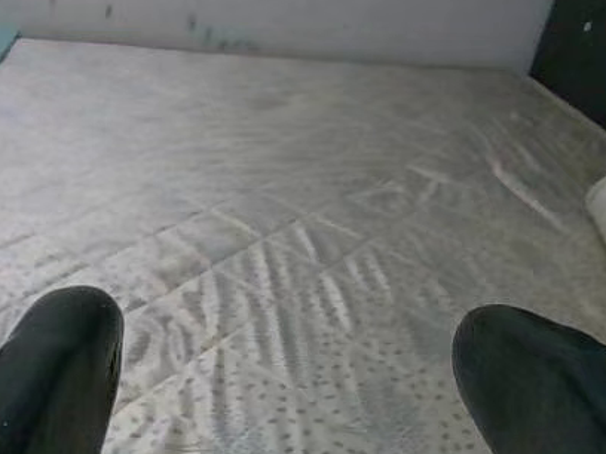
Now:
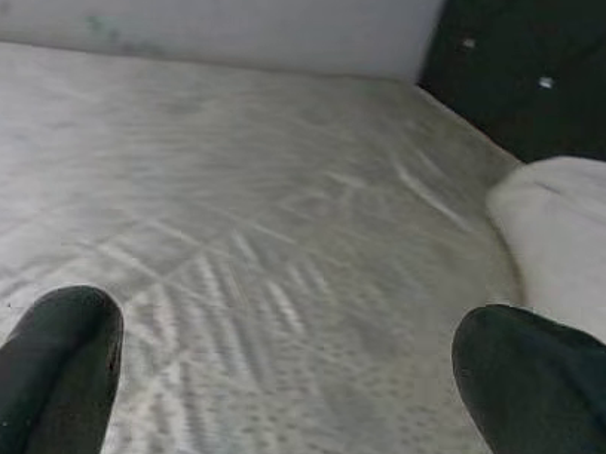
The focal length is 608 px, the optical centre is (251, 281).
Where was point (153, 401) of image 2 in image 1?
[183, 385]
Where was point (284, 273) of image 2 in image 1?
[342, 267]
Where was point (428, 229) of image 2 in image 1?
[514, 227]
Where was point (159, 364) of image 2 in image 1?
[196, 349]
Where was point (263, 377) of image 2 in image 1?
[299, 370]
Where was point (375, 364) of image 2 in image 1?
[424, 365]
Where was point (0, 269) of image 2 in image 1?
[64, 252]
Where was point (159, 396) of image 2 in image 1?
[190, 381]
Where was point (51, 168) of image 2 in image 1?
[128, 160]
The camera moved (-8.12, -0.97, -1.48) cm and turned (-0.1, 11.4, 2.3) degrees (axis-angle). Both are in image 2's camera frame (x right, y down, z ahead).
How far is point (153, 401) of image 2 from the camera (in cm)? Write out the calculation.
Same point in image 1: (183, 385)
Lens distortion: small
With the camera's turn undone = (183, 385) rotated by (0.1, -11.4, -2.3) degrees = (61, 394)
Parallax in x = 61 - 153 = -92 px
Pixels from centre = 61 - 251 = -190 px
Depth = (focal length × move right - pixels from centre × move ahead) / parallax = (608 × (-8.12) - (-190) × (-1.48)) / (-92) = (-4936.96 - 281.2) / (-92) = -5218.16 / (-92) = 56.7 cm
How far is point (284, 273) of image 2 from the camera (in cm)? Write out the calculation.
Same point in image 1: (342, 267)
Lens distortion: small
With the camera's turn undone = (342, 267) rotated by (0.1, -11.4, -2.3) degrees = (220, 265)
Parallax in x = 220 - 284 = -64 px
Pixels from centre = 220 - 251 = -31 px
Depth = (focal length × move right - pixels from centre × move ahead) / parallax = (608 × (-8.12) - (-31) × (-1.48)) / (-64) = (-4936.96 - 45.88) / (-64) = -4982.84 / (-64) = 77.9 cm
